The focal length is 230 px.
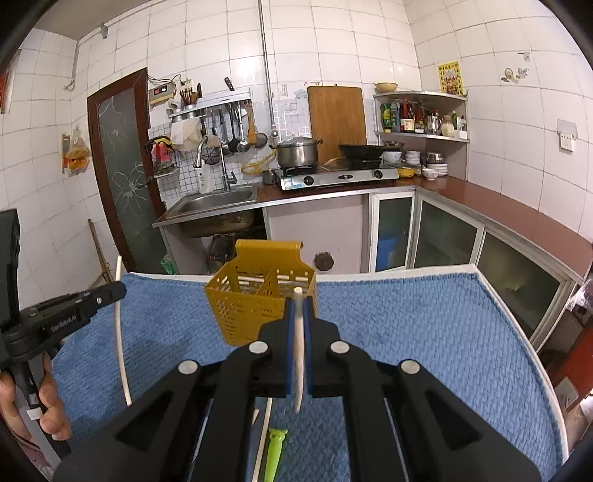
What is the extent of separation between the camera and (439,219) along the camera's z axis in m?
1.093

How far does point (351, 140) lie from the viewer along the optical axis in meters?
1.590

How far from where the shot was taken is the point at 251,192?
1355 millimetres

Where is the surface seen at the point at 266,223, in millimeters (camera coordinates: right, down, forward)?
(-160, -109, 1192)

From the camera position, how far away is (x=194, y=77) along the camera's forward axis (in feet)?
3.965

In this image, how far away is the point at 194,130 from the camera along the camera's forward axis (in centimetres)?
128.2

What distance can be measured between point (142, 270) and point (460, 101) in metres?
3.060

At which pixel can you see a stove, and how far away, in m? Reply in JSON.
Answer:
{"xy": [333, 177], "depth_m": 1.205}

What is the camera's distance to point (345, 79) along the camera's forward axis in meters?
1.401

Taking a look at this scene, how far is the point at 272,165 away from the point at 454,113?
144.0 cm

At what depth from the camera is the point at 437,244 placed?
1.157m

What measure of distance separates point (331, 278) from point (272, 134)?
1264 mm

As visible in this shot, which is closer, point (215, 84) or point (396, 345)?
point (396, 345)

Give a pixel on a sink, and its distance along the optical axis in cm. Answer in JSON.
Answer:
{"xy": [218, 198], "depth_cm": 132.2}

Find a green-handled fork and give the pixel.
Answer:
(275, 459)

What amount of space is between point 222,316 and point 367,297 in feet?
0.950

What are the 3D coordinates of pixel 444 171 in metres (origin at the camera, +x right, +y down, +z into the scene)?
(1.155, -0.564, 1.456)

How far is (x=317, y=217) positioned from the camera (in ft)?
4.189

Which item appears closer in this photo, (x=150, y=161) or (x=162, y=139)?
(x=162, y=139)

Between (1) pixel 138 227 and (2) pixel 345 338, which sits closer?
(2) pixel 345 338
